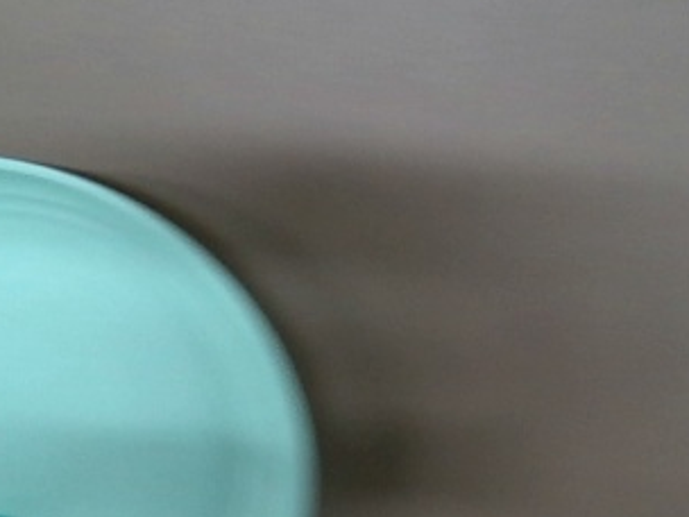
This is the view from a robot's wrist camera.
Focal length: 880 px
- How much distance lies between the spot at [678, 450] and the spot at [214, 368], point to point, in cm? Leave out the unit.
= 15.7
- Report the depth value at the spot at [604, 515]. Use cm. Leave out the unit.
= 30.0
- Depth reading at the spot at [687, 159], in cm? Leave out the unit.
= 27.3
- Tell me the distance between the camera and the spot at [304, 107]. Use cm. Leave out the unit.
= 26.8
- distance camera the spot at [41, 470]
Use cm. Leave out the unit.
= 28.8
